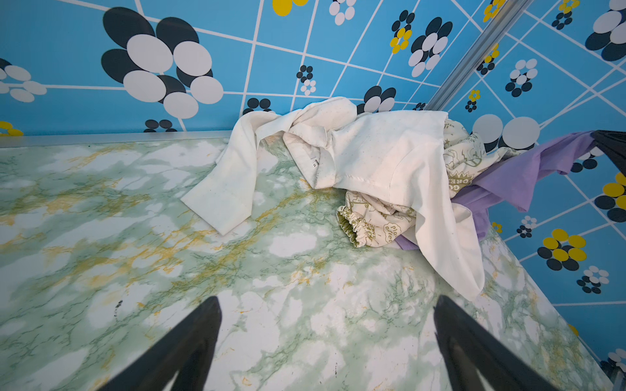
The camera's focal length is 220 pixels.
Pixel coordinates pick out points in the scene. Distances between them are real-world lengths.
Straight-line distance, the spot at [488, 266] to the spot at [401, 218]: 10.7 inches.
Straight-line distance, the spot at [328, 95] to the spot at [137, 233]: 17.8 inches.
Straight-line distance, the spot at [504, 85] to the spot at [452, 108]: 5.6 inches.
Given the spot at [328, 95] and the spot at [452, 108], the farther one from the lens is the spot at [452, 108].
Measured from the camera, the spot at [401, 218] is 17.1 inches away.
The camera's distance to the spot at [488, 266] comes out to 20.2 inches.
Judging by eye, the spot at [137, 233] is 12.3 inches from the camera.
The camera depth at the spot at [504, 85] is 23.1 inches.
